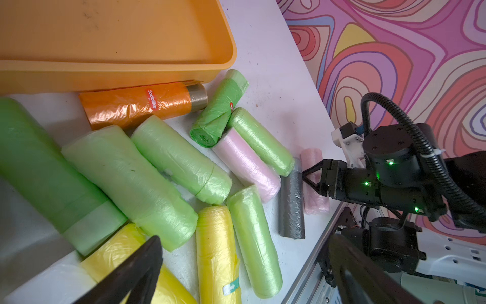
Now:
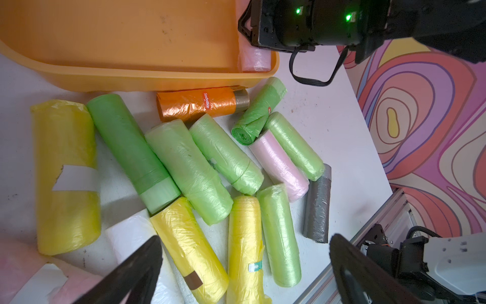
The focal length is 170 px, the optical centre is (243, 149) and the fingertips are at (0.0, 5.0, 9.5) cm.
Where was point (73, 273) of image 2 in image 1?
out of view
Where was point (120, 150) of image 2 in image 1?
[21, 177]
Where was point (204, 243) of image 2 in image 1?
[165, 275]
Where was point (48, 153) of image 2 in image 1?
out of view
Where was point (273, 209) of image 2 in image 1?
[246, 216]
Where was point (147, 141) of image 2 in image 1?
[67, 159]
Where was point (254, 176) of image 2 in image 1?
[221, 182]
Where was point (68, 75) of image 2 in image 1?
out of view
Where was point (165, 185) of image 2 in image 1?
[101, 213]
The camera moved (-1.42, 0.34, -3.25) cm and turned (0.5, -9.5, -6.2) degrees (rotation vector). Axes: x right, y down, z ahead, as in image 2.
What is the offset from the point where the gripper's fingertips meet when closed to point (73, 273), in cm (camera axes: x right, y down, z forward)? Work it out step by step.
Same point in image 1: out of view, so can't triangulate
Depth by eye ~ 16.6 cm
Right of the camera ~ -16.7 cm
Down from the camera ~ 11.4 cm
Offset = (right, down, depth) - fingertips = (-16.7, 11.4, 16.6) - (0.0, 5.0, 9.5) = (-16.7, 6.4, 7.1) cm
Would the fingertips close on that exact spot? no
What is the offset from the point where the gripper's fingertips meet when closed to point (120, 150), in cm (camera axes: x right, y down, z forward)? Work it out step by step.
Same point in image 1: (21, 177)
Lens distortion: small
Corrected for the turn = (21, 177) rotated by (-0.5, 9.5, 6.2) degrees = (83, 155)
Parallax in x = 83 - 120 = -37 px
Pixels from centre = 83 - 243 = -160 px
Depth = (focal length * move right - pixels from centre * move ahead) / parallax = (170 * (-1.42) - (-160) * (-3.25)) / (-37) = (-241.4 - 520) / (-37) = -761.4 / (-37) = 20.6 cm
Right of the camera = (x - centre x) * depth / focal length = (120 - 243) * 20.6 / 170 = -14.9 cm
Down from the camera = (y - centre y) * depth / focal length = (150 - 149) * 20.6 / 170 = 0.1 cm
Offset = (right, down, depth) - fingertips = (-14.9, 0.1, 20.6) - (0.0, 5.0, 9.5) = (-14.9, -4.9, 11.1) cm
Would the fingertips close on that exact spot? no
